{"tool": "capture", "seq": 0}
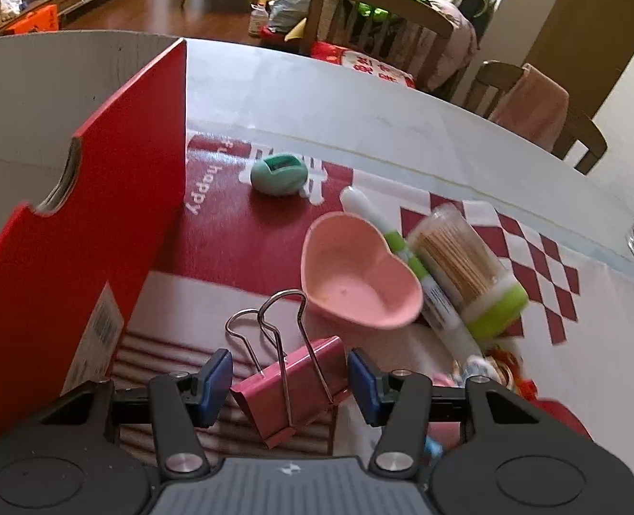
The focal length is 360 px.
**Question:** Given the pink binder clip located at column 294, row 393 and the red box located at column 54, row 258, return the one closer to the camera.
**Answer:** the red box

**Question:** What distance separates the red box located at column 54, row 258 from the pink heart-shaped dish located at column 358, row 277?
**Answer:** approx. 16.6 cm

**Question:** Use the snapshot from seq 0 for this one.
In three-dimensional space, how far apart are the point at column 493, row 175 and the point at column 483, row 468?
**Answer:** approx. 35.8 cm

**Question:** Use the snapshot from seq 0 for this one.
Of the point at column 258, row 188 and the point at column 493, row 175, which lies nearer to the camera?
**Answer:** the point at column 258, row 188

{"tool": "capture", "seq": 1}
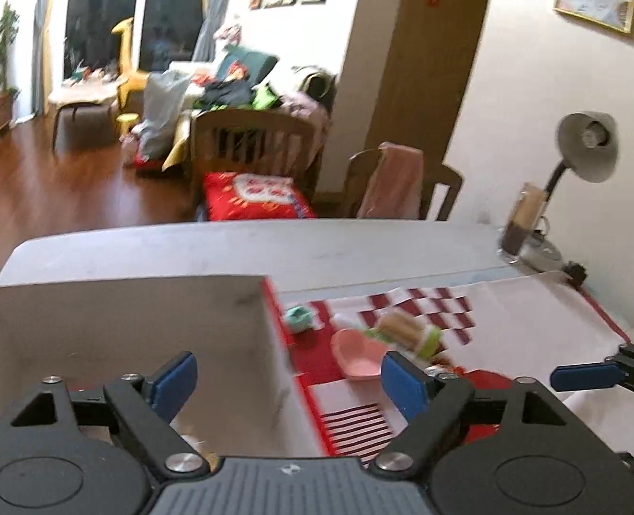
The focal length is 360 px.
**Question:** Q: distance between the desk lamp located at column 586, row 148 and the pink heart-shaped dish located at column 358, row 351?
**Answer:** approx. 60.2 cm

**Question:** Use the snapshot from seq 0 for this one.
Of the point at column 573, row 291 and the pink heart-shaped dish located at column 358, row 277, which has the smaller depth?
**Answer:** the pink heart-shaped dish located at column 358, row 277

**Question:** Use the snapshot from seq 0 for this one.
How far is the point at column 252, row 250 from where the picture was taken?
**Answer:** approx. 20.9 cm

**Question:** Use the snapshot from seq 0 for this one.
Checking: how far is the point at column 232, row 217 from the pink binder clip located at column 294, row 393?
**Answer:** approx. 12.3 cm

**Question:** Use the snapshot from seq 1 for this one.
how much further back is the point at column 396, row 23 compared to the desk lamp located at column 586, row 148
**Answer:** approx. 132.2 cm

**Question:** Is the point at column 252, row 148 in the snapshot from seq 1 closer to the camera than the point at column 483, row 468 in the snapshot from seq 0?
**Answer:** no

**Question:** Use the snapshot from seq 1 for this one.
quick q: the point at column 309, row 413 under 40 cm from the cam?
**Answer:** yes

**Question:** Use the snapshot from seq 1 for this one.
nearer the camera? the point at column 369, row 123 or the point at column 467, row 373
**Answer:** the point at column 467, row 373

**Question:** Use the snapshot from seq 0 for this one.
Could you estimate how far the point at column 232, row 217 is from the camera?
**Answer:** approx. 22.0 cm

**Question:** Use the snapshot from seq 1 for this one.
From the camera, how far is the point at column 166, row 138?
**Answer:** approx. 220.3 cm

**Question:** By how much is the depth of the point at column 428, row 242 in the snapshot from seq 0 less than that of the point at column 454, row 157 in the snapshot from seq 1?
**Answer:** 107.6 cm

